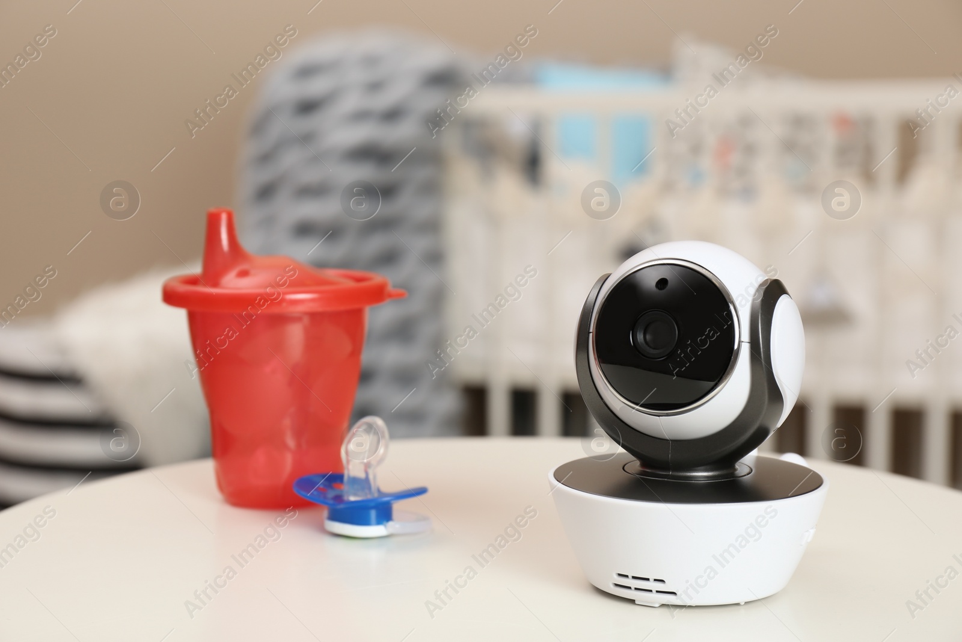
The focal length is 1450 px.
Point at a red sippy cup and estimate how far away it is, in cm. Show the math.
Position in the image: (273, 362)
Endpoints: (230, 212), (285, 506)
Size in pixels = √((285 − 230)² + (506 − 212)²) = 299 px
Real size ≈ 12.5 cm
Distance from the camera = focal length × real size / size in pixels = 1450 × 12.5 / 299 = 60.6 cm
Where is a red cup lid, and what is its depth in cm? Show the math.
Position in the image: (267, 280)
Endpoints: (169, 278), (404, 295)
Size in pixels = √((404 − 169)² + (295 − 278)²) = 236 px
Real size ≈ 9.8 cm
Distance from the camera = focal length × real size / size in pixels = 1450 × 9.8 / 236 = 60.2 cm
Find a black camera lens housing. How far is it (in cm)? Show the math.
Position in the image: (666, 337)
Endpoints: (641, 408), (691, 266)
Size in pixels = √((691 − 641)² + (408 − 266)²) = 151 px
Real size ≈ 5.1 cm
Distance from the camera = focal length × real size / size in pixels = 1450 × 5.1 / 151 = 49.0 cm
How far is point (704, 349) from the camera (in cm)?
48.4
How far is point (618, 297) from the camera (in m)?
0.50
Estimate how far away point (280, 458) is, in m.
0.61
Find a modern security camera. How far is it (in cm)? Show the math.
Position in the image: (689, 432)
Endpoints: (689, 242), (689, 603)
Size in pixels = 603 − 242 = 361 px
Real size ≈ 12.2 cm
Distance from the camera = focal length × real size / size in pixels = 1450 × 12.2 / 361 = 49.0 cm
